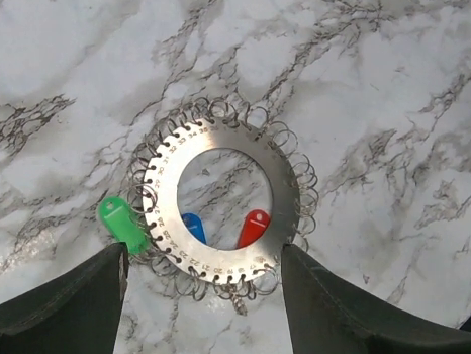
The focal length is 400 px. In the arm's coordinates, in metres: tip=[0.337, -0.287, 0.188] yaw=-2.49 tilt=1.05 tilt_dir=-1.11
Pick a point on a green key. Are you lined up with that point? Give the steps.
Green key: at (114, 213)
Spot straight below the gripper: (143, 257)
Error right in the image ≈ -0.023 m
Error up in the image ≈ 0.033 m
Image right, in the arm's axes = (cos(yaw), sin(yaw)) = (cos(-2.49), sin(-2.49)) = (-0.795, -0.606)
Image up, in the arm's axes = (-sin(yaw), cos(yaw)) = (0.606, -0.795)
Move = error right · image right + error up · image up = -0.023 · (-0.795, -0.606) + 0.033 · (0.606, -0.795) = (0.038, -0.012) m
Goal = tip + move = (0.337, -0.287) + (0.038, -0.012) = (0.375, -0.299) m
Distance to move = √(0.038² + (-0.012)²) = 0.040 m
Lined up (within 0.02 m)? 0.040 ≥ 0.02, so no
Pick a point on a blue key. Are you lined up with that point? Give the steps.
Blue key: at (193, 223)
Spot straight below the gripper: (143, 257)
Error right in the image ≈ 0.038 m
Error up in the image ≈ 0.027 m
Image right, in the arm's axes = (cos(yaw), sin(yaw)) = (cos(-2.49), sin(-2.49)) = (-0.795, -0.606)
Image up, in the arm's axes = (-sin(yaw), cos(yaw)) = (0.606, -0.795)
Move = error right · image right + error up · image up = 0.038 · (-0.795, -0.606) + 0.027 · (0.606, -0.795) = (-0.014, -0.044) m
Goal = tip + move = (0.337, -0.287) + (-0.014, -0.044) = (0.323, -0.331) m
Distance to move = √((-0.014)² + (-0.044)²) = 0.046 m
Lined up (within 0.02 m)? 0.046 ≥ 0.02, so no
